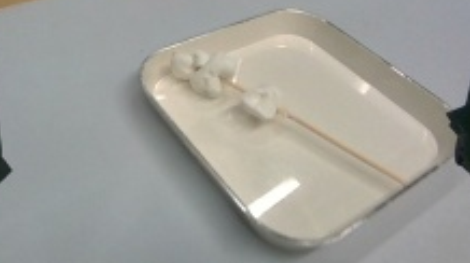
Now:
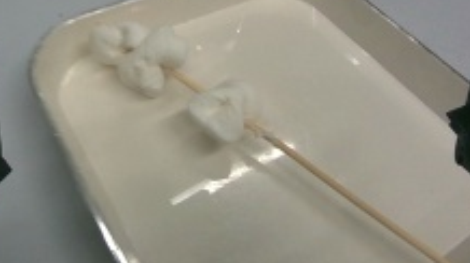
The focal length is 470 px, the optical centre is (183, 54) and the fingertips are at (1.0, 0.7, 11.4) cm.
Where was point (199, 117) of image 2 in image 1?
[249, 104]
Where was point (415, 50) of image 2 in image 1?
[384, 67]
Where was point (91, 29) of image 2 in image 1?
[172, 56]
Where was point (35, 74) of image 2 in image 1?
[144, 84]
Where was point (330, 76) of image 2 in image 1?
[327, 84]
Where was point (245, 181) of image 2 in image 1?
[279, 144]
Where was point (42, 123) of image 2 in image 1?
[146, 116]
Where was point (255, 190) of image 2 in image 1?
[286, 149]
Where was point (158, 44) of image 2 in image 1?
[217, 63]
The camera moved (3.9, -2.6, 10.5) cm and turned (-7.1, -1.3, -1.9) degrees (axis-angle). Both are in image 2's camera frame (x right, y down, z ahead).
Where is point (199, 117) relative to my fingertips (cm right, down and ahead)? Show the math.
Match in image 1: (249, 104)
Lens distortion: small
Corrected for the turn = (249, 104) rotated by (7.1, 1.3, 1.9) degrees = (259, 48)
Disparity in y = 48 - 117 = -69 px
Pixels from centre = 48 - 54 = -6 px
Depth = (focal length × move down - pixels from centre × move ahead) / disparity = (470 × (-2.6) - (-6) × 10.5) / (-69) = (-1222 - (-63)) / (-69) = -1159 / (-69) = 16.8 cm
Right of the camera = (x - centre x) × depth / focal length = (199 - 183) × 16.8 / 470 = 0.6 cm
Down from the camera = (y - centre y) × depth / focal length = (117 - 54) × 16.8 / 470 = 2.3 cm
From the fingertips = (right, down, depth) - fingertips = (0.6, 2.3, 16.8) - (1.0, 0.7, 11.4) = (-0.4, 1.6, 5.4) cm
Would closing now pinch that exact spot? no
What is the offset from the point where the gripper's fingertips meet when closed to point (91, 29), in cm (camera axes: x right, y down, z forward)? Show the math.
Match in image 1: (172, 56)
Lens distortion: small
Corrected for the turn = (172, 56) rotated by (7.1, 1.3, 1.9) degrees = (184, -3)
Disparity in x = 184 - 91 = 93 px
Pixels from centre = 184 - 183 = 1 px
Depth = (focal length × move right - pixels from centre × move ahead) / disparity = (470 × 3.9 - 1 × 10.5) / 93 = (1833 - 10.5) / 93 = 1822.5 / 93 = 19.6 cm
Right of the camera = (x - centre x) × depth / focal length = (91 - 183) × 19.6 / 470 = -3.8 cm
Down from the camera = (y - centre y) × depth / focal length = (29 - 54) × 19.6 / 470 = -1.0 cm
From the fingertips = (right, down, depth) - fingertips = (-3.8, -1.0, 19.6) - (1.0, 0.7, 11.4) = (-4.8, -1.7, 8.2) cm
Would closing now pinch that exact spot? no
